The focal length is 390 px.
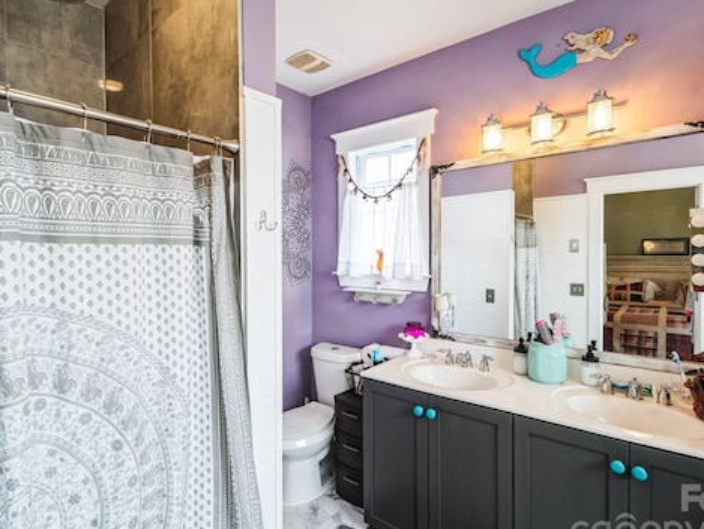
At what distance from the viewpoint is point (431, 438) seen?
178 cm

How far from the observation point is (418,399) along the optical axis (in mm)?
1821

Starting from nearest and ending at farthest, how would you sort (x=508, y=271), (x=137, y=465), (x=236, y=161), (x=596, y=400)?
1. (x=137, y=465)
2. (x=236, y=161)
3. (x=596, y=400)
4. (x=508, y=271)

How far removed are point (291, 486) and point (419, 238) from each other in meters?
1.64

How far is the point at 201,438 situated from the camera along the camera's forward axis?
3.80 feet

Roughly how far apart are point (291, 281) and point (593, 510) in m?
2.10

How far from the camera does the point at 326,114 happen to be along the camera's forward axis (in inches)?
113

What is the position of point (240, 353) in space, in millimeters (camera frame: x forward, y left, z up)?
(1204, 338, -270)

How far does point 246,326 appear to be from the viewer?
1284 mm

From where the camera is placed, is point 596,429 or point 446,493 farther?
point 446,493

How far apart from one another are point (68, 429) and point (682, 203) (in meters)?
2.27

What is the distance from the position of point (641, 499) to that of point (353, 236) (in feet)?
6.43

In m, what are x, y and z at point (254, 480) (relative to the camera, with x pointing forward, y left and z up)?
(1.21, 0.29, -0.65)

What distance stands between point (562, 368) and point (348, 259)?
1459 mm

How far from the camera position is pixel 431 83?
7.66ft

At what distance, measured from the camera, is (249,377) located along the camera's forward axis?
131 centimetres

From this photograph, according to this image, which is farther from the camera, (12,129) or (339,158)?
(339,158)

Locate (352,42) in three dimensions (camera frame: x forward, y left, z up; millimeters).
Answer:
(2213, -2, 1281)

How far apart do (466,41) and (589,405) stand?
197 centimetres

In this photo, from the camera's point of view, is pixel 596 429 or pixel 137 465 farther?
pixel 596 429

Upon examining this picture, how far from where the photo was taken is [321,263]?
2959 millimetres

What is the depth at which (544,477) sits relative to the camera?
58.8 inches

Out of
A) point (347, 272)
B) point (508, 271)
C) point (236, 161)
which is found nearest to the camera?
point (236, 161)
